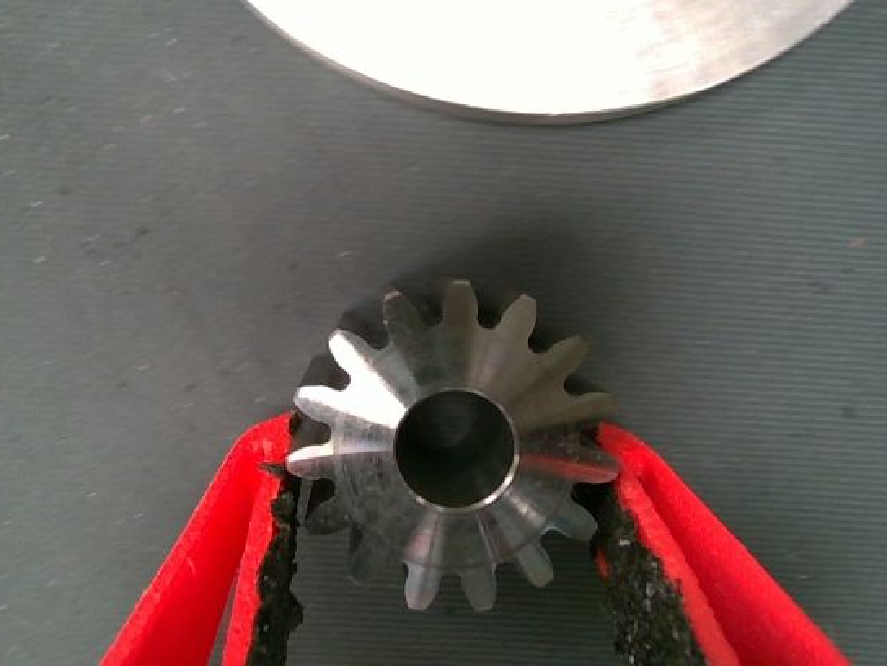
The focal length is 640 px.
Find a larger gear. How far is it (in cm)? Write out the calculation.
Pixel: (455, 454)
Edge pixels: (385, 321), (545, 583)
Apparent size = sqrt((545 - 385)^2 + (583 - 321)^2) = 307 px
Physical size: about 4.0 cm
Depth = focal length * physical size / apparent size = 640 * 4.0 / 307 = 8.3 cm
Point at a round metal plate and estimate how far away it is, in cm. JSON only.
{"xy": [524, 0], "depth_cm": 9.7}
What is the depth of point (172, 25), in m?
0.10
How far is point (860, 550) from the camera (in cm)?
11.2
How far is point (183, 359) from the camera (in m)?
0.11
